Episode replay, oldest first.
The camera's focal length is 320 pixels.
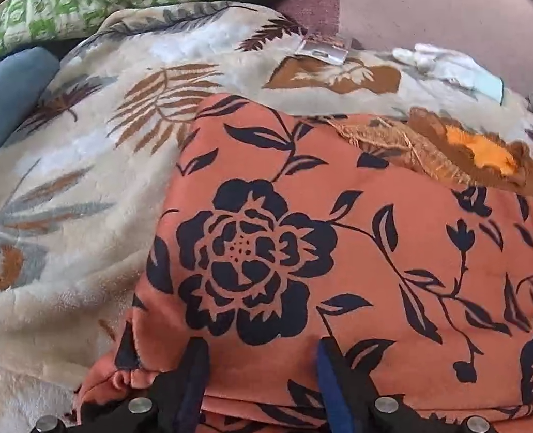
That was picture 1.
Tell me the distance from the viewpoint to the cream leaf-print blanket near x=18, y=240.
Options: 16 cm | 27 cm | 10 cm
16 cm

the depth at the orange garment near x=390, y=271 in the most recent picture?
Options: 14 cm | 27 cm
14 cm

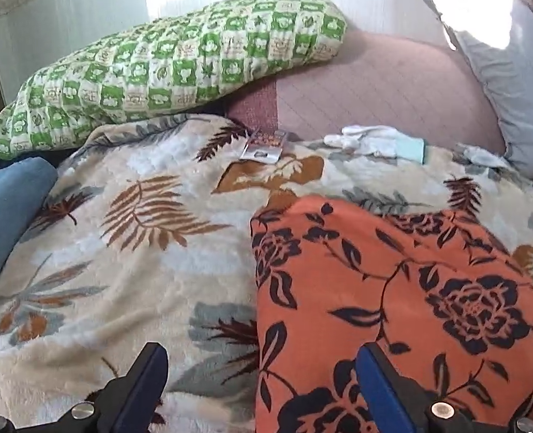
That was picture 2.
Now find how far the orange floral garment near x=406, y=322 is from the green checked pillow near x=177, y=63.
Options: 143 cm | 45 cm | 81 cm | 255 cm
45 cm

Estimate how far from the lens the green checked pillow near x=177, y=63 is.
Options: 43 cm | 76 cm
43 cm

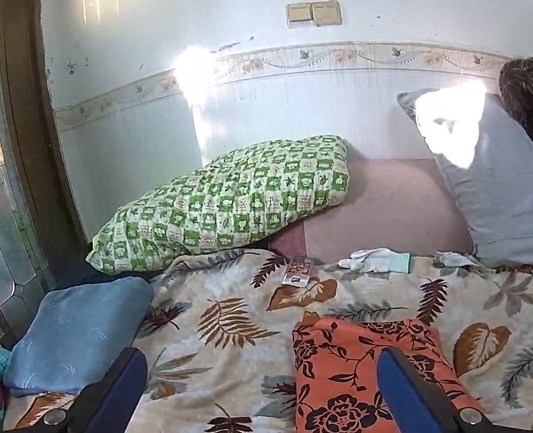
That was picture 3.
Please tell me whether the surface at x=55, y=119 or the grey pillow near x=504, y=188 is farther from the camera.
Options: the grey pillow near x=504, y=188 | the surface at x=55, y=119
the surface at x=55, y=119

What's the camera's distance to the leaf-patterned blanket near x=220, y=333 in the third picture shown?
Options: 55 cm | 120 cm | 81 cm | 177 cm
55 cm

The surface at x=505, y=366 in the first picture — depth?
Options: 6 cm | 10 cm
10 cm

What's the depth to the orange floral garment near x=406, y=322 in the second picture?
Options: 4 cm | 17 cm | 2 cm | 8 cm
17 cm

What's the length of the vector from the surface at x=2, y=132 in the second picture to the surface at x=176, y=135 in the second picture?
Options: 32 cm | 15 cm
32 cm

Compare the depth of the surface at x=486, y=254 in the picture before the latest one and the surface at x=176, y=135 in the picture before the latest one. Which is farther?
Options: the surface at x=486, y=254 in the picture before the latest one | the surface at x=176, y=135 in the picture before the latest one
the surface at x=176, y=135 in the picture before the latest one

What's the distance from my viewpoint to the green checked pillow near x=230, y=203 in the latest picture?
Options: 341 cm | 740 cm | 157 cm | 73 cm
73 cm

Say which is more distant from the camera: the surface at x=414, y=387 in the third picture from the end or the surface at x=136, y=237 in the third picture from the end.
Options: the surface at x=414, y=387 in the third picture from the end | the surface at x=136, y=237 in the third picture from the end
the surface at x=136, y=237 in the third picture from the end

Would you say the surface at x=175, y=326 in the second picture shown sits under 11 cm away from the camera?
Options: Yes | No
No

